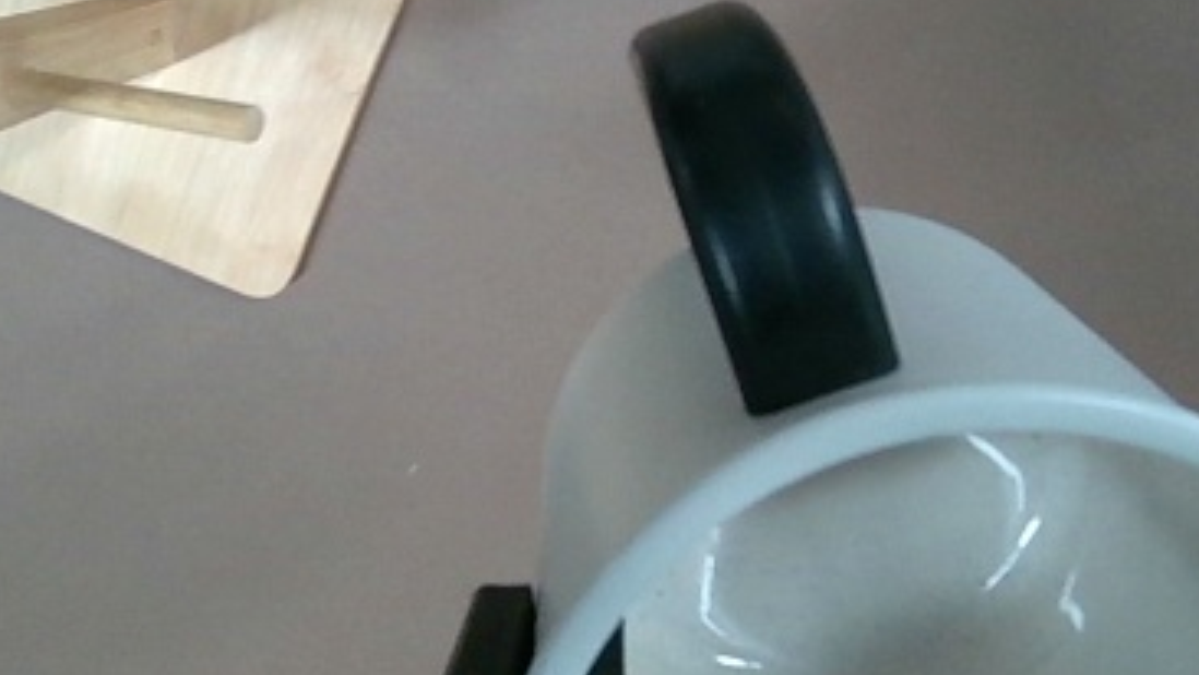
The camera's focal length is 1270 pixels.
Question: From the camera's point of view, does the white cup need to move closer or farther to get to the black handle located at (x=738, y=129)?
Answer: Closer.

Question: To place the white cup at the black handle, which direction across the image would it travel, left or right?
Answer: Left.

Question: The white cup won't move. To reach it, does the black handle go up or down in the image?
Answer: Down.

